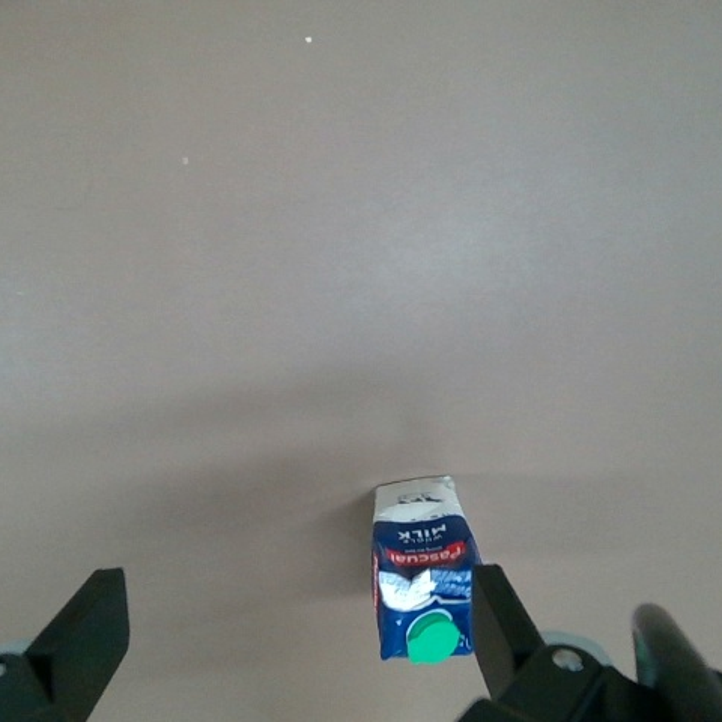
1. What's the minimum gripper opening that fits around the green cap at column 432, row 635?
~3.4 centimeters
